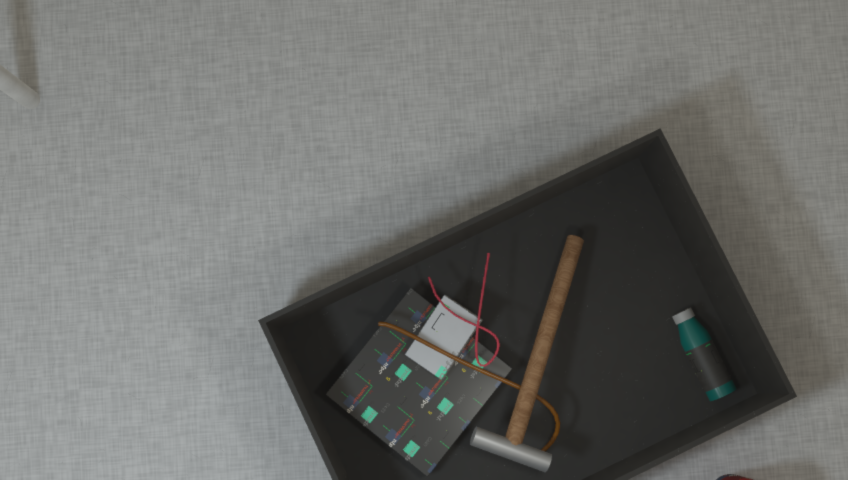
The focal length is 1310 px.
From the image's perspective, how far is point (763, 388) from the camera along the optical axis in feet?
6.056

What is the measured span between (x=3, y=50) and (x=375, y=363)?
73.0 cm

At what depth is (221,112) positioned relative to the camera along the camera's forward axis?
1944 mm

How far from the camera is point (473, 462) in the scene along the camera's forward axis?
1882mm

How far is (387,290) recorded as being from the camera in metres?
1.910

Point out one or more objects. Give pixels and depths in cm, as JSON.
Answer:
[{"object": "box", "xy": [443, 337], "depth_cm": 183.0}]

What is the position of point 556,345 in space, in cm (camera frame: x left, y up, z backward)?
(-19.3, -15.3, -190.1)

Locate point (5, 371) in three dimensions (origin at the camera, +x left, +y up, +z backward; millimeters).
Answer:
(608, -191, -1900)

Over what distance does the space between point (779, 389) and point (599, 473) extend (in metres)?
0.279

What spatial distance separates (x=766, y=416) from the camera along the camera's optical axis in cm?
189.2

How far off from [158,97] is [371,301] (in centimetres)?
44.1

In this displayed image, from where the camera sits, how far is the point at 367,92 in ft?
6.388

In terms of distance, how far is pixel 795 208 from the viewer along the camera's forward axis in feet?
6.323

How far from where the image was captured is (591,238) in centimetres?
191.9

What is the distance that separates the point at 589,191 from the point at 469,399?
355mm
